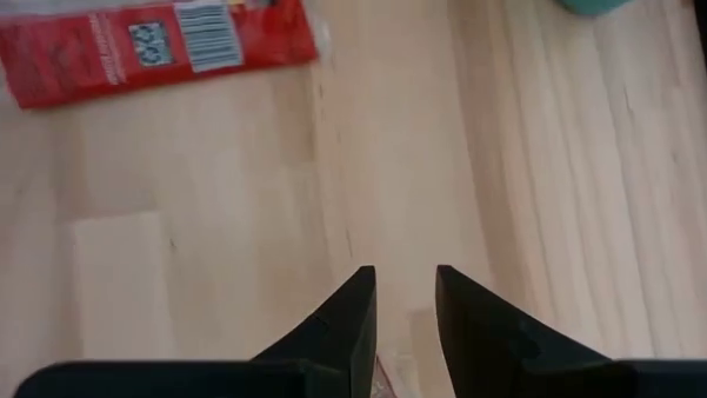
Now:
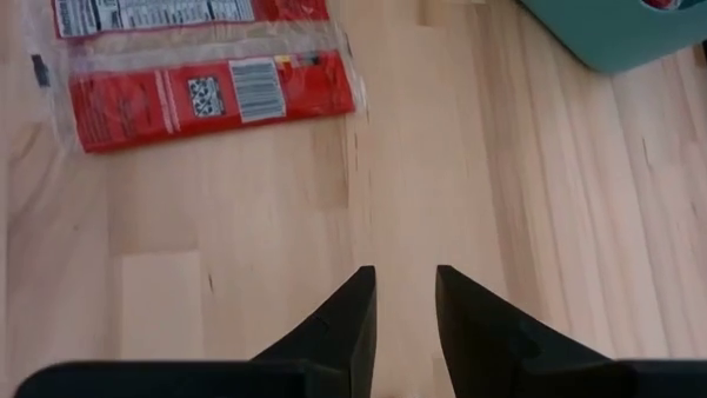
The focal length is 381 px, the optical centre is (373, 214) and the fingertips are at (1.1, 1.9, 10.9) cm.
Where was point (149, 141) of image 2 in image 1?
[92, 95]
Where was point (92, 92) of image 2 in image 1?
[18, 39]
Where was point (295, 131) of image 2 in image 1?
[254, 81]
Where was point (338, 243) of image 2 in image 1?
[307, 202]
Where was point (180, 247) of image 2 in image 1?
[137, 212]
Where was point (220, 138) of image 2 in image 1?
[171, 90]
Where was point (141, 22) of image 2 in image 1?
out of view
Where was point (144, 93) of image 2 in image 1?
[79, 40]
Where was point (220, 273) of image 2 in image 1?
[183, 238]
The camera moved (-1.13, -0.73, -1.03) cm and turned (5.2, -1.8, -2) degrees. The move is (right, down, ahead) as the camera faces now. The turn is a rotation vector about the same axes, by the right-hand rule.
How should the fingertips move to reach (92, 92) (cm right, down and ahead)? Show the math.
Match in image 1: (18, 39)
Lens distortion: small
Corrected for the turn = (18, 39) rotated by (-5.2, 1.8, 2) degrees = (57, 72)
Parallax in x = 57 - 92 = -35 px
Pixels from centre = 57 - 373 = -316 px
Depth = (focal length * move right - pixels from centre * move ahead) / parallax = (381 * (-1.13) - (-316) * (-1.03)) / (-35) = (-430.53 - 325.48) / (-35) = -756.01 / (-35) = 21.6 cm
Right of the camera: about -16.2 cm
Down from the camera: about -7.0 cm
Offset = (right, down, depth) - fingertips = (-16.2, -7.0, 21.6) - (1.1, 1.9, 10.9) = (-17.3, -8.9, 10.7) cm
Is that point where the fingertips would close? no
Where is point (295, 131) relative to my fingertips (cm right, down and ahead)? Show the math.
Match in image 1: (254, 81)
Lens distortion: small
Corrected for the turn = (254, 81) rotated by (-5.2, 1.8, 2) degrees = (274, 116)
Parallax in x = 274 - 295 = -21 px
Pixels from centre = 274 - 373 = -99 px
Depth = (focal length * move right - pixels from centre * move ahead) / parallax = (381 * (-1.13) - (-99) * (-1.03)) / (-21) = (-430.53 - 101.97) / (-21) = -532.5 / (-21) = 25.4 cm
Right of the camera = (x - centre x) * depth / focal length = (295 - 373) * 25.4 / 381 = -5.2 cm
Down from the camera = (y - centre y) * depth / focal length = (131 - 214) * 25.4 / 381 = -5.5 cm
Offset = (right, down, depth) - fingertips = (-5.2, -5.5, 25.4) - (1.1, 1.9, 10.9) = (-6.3, -7.4, 14.5) cm
Is that point where the fingertips would close? no
